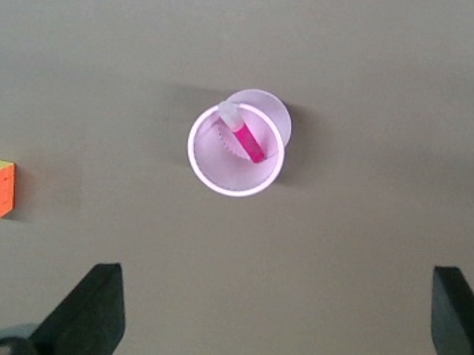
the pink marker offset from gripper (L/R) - 2.4 inches left
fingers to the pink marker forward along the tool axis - 12.0 inches
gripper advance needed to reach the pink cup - 14.8 inches
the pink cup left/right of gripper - left
